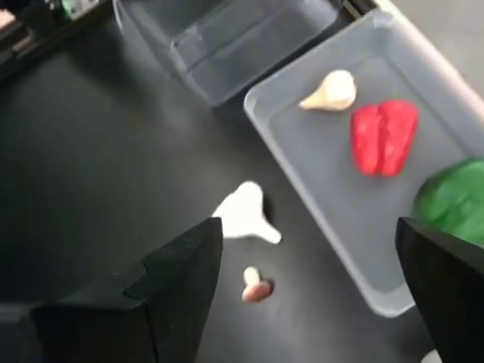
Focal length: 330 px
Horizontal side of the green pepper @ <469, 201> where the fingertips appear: left
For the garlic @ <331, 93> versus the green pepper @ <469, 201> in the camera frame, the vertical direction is up.
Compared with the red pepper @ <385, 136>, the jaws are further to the left in the image.
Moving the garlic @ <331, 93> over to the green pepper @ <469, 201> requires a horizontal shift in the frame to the right.
